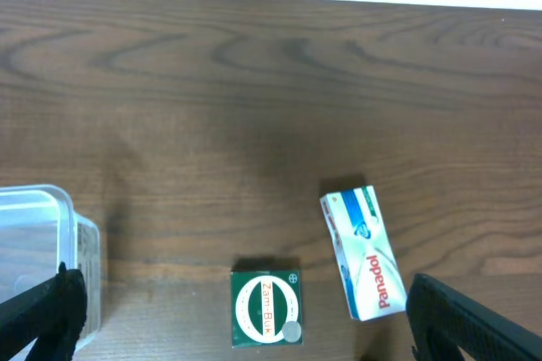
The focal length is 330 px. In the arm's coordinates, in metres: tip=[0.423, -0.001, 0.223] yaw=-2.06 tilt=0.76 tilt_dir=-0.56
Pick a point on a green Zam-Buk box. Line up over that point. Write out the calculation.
Green Zam-Buk box: at (265, 291)
Going straight down, the gripper lands at: (228, 292)
Error right in the picture ≈ 0.032 m
Error up in the picture ≈ 0.001 m
Picture right, in the arm's axes = (cos(yaw), sin(yaw)) = (cos(-2.06), sin(-2.06)) = (-0.470, -0.883)
Picture up, in the arm's axes = (-sin(yaw), cos(yaw)) = (0.883, -0.470)
Move = error right × picture right + error up × picture up = 0.032 × (-0.470, -0.883) + 0.001 × (0.883, -0.470) = (-0.014, -0.029) m
Goal = tip + move = (0.423, -0.001) + (-0.014, -0.029) = (0.409, -0.030) m
Distance to move = √((-0.014)² + (-0.029)²) = 0.032 m
Lined up already (within 0.02 m)? 0.032 ≥ 0.02, so no
